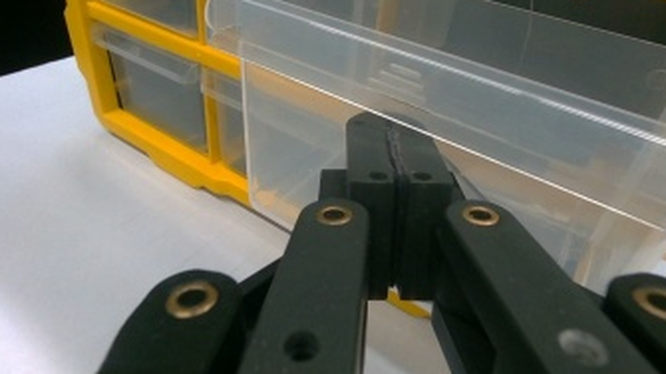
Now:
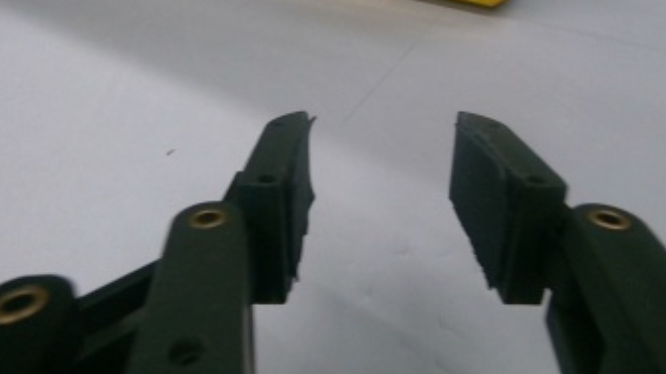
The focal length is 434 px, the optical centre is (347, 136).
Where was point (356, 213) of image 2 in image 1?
out of view
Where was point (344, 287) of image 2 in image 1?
out of view
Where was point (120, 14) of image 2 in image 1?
[111, 308]
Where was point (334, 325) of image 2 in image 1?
out of view
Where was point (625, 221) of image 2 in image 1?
on the gripper
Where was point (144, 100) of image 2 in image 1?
out of view
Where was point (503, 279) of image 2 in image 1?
on the gripper
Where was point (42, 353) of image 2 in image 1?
on the gripper
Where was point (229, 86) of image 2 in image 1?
out of view
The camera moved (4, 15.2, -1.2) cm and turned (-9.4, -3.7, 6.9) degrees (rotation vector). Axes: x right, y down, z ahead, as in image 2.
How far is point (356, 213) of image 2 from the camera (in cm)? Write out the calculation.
Same point in image 1: out of view, so can't triangulate
Estimated depth: about 15.9 cm
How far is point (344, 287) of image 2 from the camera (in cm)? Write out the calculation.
Same point in image 1: out of view, so can't triangulate
Estimated depth: about 13.7 cm
